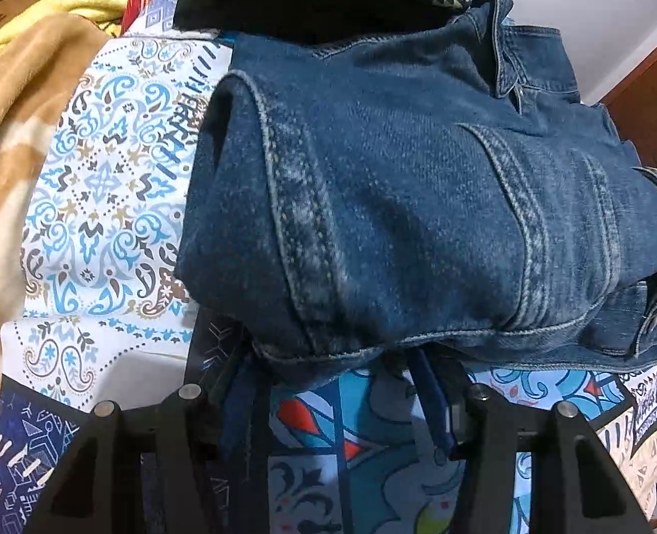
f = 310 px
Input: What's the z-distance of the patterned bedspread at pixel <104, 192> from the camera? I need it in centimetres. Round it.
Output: It's 13 centimetres away.
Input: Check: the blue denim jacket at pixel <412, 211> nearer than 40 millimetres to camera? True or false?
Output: false
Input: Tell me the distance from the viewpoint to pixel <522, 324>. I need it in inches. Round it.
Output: About 3 inches.
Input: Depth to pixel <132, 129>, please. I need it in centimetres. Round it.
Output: Looks like 14 centimetres.
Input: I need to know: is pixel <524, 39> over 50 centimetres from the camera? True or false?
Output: false
